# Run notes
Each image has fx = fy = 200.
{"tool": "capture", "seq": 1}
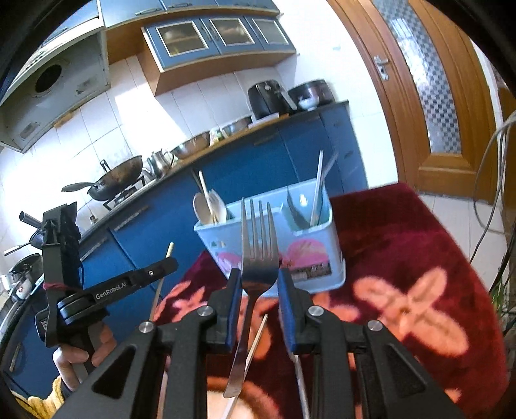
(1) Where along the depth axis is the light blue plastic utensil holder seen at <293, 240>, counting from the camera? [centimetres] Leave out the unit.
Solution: 23.3
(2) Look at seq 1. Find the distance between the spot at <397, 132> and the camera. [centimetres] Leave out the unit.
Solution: 102.4
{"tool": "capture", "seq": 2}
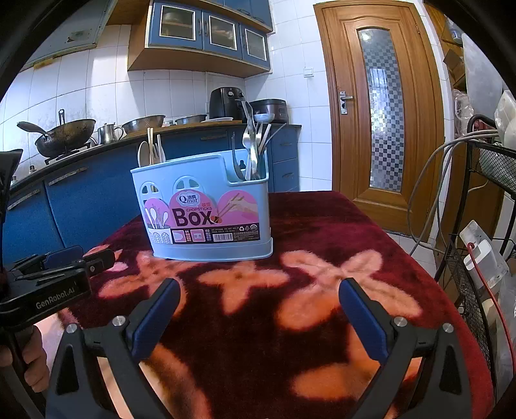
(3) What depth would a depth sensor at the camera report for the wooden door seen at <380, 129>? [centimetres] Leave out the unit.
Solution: 108.3
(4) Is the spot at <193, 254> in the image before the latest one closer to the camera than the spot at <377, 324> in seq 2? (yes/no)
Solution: No
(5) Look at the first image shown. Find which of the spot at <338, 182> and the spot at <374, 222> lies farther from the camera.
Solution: spot at <338, 182>
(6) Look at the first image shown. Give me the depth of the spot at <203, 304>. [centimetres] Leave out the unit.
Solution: 33.7
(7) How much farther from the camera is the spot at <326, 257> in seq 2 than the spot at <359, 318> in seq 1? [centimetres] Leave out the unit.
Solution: 5.7
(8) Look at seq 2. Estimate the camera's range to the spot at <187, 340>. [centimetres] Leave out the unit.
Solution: 14.0
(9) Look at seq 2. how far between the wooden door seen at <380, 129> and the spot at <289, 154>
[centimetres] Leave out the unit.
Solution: 73.0
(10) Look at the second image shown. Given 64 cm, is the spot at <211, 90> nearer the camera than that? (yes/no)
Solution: No
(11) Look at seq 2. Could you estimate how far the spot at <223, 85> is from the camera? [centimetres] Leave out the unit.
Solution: 136.3
